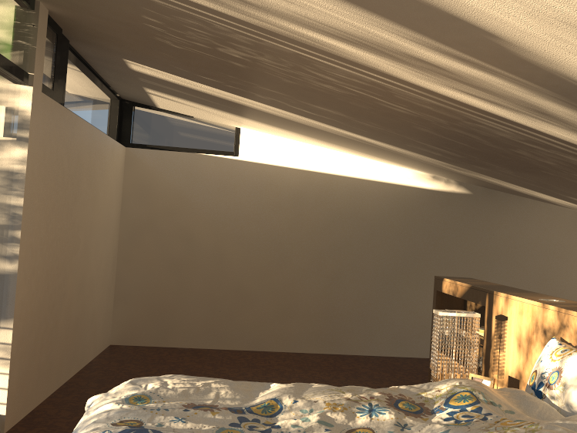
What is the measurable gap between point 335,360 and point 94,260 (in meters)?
2.49

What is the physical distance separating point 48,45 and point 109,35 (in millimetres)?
370

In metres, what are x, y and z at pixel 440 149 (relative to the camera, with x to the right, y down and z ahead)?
(1.27, -0.57, 5.62)

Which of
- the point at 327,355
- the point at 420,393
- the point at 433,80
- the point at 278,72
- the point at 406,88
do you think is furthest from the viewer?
the point at 327,355

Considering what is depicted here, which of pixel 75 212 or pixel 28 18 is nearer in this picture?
pixel 28 18

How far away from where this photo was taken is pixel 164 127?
7.13 meters

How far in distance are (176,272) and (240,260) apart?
657mm

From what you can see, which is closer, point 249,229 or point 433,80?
point 433,80

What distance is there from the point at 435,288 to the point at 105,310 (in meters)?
3.18

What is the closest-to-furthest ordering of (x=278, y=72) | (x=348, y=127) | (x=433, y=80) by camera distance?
1. (x=433, y=80)
2. (x=278, y=72)
3. (x=348, y=127)

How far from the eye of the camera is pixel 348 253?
7.13m

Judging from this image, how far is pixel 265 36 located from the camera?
11.9 feet

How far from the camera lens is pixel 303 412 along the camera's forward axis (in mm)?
2507

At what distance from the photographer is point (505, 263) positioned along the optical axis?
723 cm

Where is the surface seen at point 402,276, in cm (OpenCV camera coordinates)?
(121, 64, 716)

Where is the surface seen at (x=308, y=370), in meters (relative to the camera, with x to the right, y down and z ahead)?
(0.18, 1.40, 6.21)

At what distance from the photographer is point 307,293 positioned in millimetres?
7100

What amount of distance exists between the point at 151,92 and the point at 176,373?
8.19 feet

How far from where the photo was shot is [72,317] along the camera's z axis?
5.38m

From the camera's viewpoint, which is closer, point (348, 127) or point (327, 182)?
point (348, 127)

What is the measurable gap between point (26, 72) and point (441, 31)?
7.95 feet

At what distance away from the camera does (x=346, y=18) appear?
3035mm

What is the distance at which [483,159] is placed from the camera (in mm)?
5594
